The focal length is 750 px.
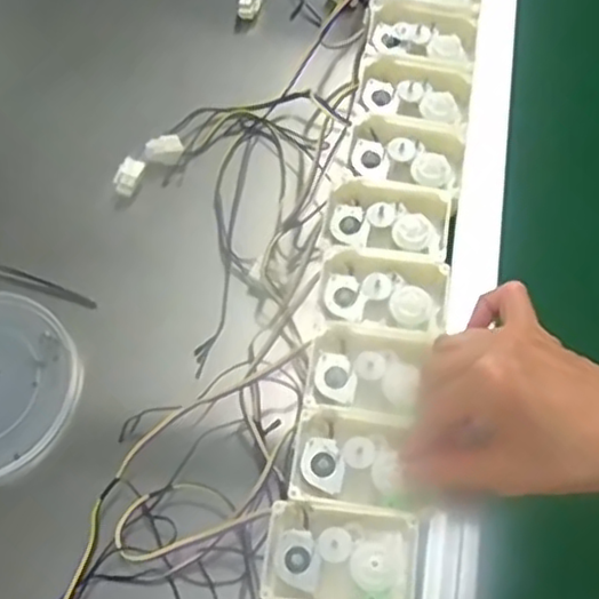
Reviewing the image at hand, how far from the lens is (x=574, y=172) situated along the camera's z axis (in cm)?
72.5

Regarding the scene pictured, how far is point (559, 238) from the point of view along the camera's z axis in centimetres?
76.4

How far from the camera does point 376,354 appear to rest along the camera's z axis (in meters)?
0.437

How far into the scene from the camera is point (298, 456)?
1.360ft

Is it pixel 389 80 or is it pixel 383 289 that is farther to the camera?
pixel 389 80

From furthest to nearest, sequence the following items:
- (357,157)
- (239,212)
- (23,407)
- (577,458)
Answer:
1. (239,212)
2. (23,407)
3. (357,157)
4. (577,458)

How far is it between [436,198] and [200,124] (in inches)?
12.86

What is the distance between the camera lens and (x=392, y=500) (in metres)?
0.409

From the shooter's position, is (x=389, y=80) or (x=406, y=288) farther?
(x=389, y=80)

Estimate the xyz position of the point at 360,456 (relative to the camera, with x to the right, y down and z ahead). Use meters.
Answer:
(0.034, 0.087, 0.410)

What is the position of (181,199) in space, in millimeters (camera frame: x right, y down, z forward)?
(-110, -93, 708)

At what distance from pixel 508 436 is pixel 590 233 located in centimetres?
46.7

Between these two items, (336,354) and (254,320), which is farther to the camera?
(254,320)

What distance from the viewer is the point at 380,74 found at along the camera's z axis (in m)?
0.544

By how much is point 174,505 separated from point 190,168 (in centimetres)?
31.0

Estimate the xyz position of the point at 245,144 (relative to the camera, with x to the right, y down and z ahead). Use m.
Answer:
(-0.051, -0.146, 0.717)

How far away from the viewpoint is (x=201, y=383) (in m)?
0.626

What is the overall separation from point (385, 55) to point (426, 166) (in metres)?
0.095

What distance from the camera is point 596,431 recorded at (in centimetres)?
33.3

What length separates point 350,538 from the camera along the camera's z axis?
1.277ft

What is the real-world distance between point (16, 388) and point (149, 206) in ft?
0.675

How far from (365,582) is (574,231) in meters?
0.495

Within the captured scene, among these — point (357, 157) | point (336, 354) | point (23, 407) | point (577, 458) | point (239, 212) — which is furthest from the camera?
point (239, 212)
